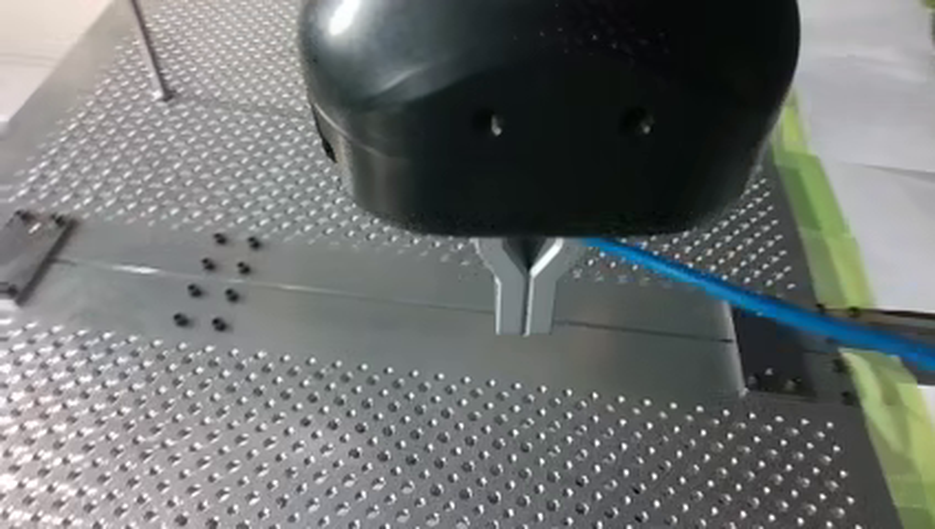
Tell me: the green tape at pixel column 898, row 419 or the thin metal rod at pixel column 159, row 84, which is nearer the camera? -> The green tape.
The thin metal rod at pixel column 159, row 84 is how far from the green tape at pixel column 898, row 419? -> 748 millimetres.
